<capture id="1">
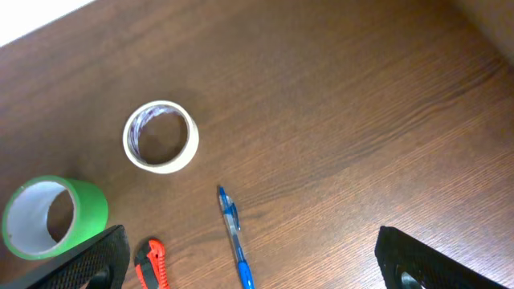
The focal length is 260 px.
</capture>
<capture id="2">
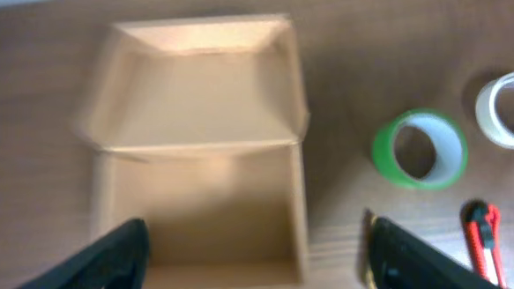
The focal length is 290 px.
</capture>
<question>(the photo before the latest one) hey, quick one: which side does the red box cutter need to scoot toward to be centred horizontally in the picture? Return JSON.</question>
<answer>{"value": "right"}</answer>
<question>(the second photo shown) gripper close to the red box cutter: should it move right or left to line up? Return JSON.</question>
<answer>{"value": "right"}</answer>
